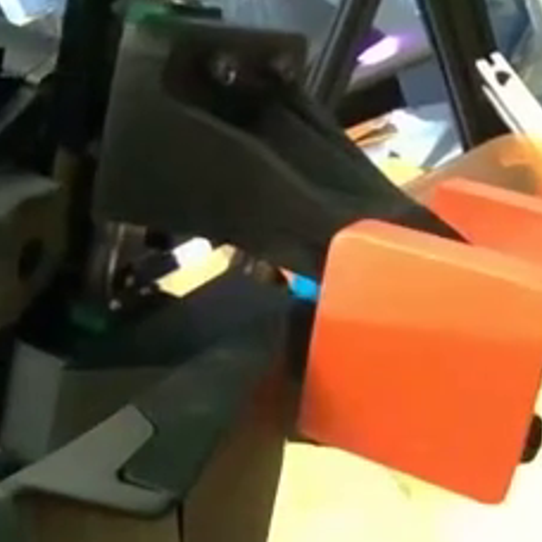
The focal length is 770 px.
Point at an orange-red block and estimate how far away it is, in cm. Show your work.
Location: (426, 360)
Opposite edges: (313, 332), (539, 388)
Size in pixels = sqrt((539 - 313)^2 + (388 - 332)^2) = 233 px
Actual size ≈ 3.0 cm
Distance = focal length * actual size / size in pixels = 770 * 3.0 / 233 = 9.9 cm
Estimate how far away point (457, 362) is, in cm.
9.7
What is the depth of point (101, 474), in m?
0.061
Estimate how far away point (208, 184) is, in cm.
11.7
